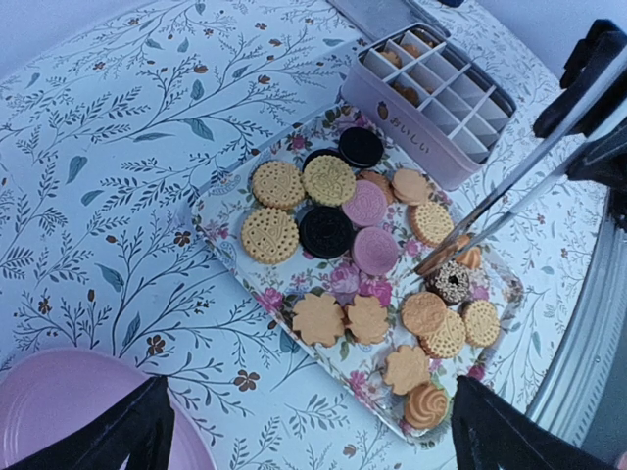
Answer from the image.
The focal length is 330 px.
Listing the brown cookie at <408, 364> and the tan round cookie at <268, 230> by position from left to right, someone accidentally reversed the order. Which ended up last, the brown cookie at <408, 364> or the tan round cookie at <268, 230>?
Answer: The tan round cookie.
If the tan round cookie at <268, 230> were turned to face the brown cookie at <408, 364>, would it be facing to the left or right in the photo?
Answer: Right.
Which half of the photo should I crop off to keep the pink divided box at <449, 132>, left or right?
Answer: Left.
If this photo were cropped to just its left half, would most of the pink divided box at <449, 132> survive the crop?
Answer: No.
